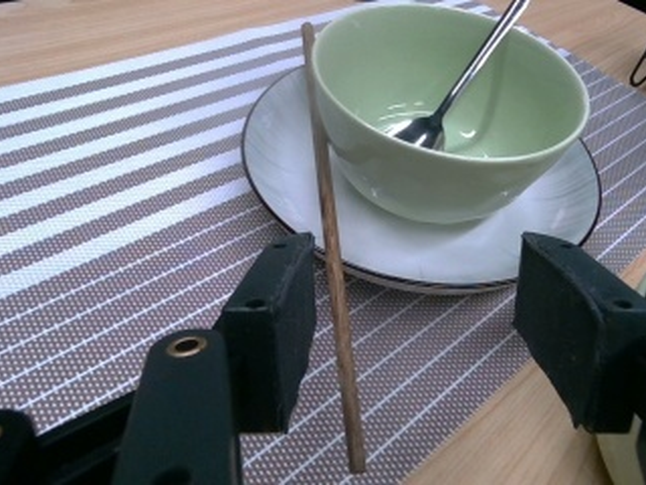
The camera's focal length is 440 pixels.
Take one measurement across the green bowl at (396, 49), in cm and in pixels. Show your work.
True size ≈ 11.0 cm
Edges: (321, 113), (586, 113)
Apparent size = 586 − 321 = 265 px
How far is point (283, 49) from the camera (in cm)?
32.1
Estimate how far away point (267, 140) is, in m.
0.23
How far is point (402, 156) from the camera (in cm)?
16.0
